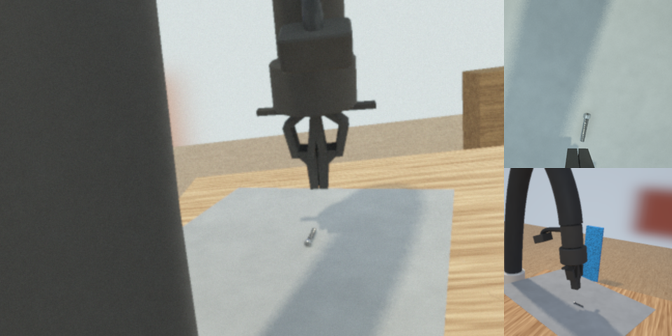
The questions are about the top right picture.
wrist image vertical delta from the gripper's centerline to the bolt:
5 mm up
the bolt left-right offset from the gripper axis:
12 mm right
end effector advance needed to reach the bolt:
58 mm
